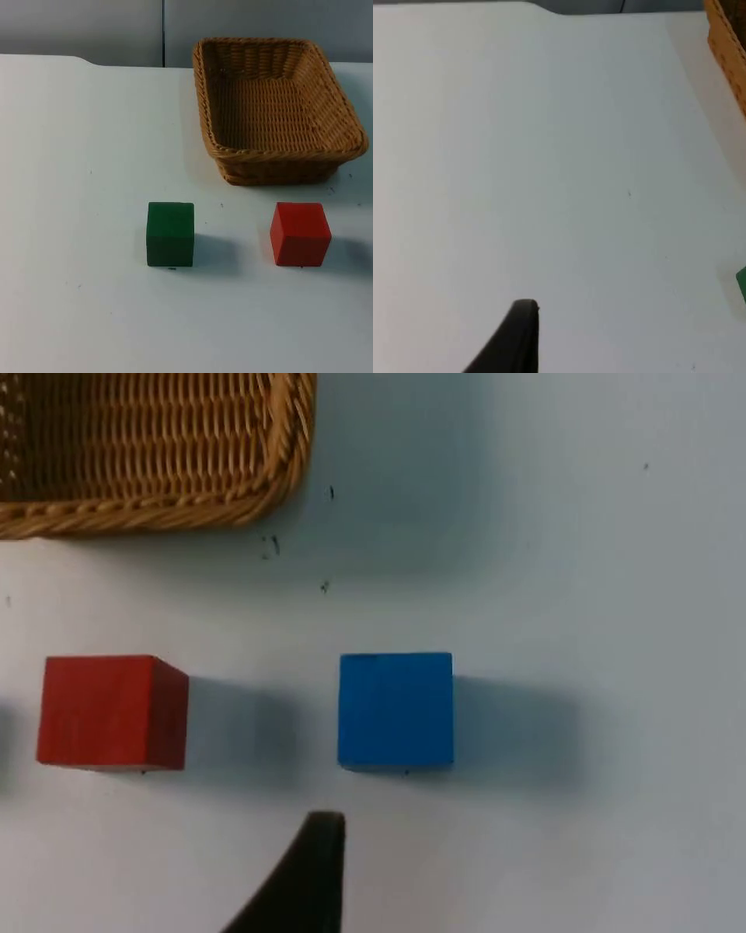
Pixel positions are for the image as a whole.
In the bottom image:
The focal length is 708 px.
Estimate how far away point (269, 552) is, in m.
0.378
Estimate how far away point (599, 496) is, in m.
0.369
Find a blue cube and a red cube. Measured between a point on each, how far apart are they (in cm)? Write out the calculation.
Blue cube: pixel (394, 709), depth ≈ 30.3 cm
Red cube: pixel (112, 711), depth ≈ 31.4 cm
Offset across the image ≈ 12.3 cm
Depth offset = 31.4 - 30.3 = 1.1 cm
Straight-line distance = √(offset across the image² + depth offset²) = √(12.3² + 1.1²) = 12.3 cm
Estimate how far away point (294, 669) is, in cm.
36.3
